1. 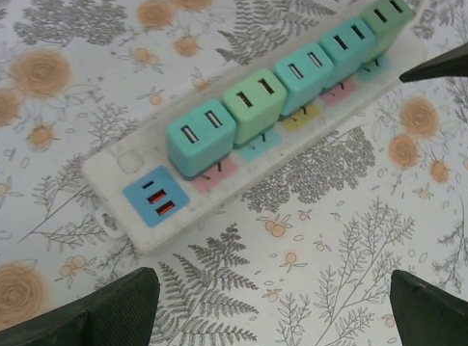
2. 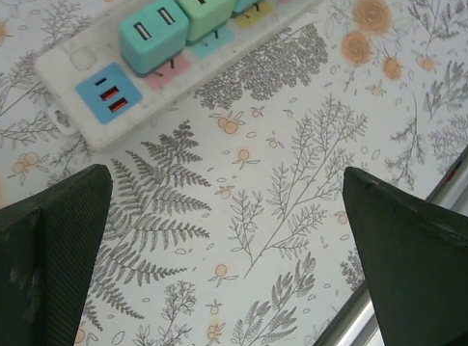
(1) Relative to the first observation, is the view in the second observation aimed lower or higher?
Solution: lower
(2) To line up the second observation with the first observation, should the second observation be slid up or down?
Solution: down
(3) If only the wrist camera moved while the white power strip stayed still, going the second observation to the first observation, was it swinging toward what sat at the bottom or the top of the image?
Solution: the top
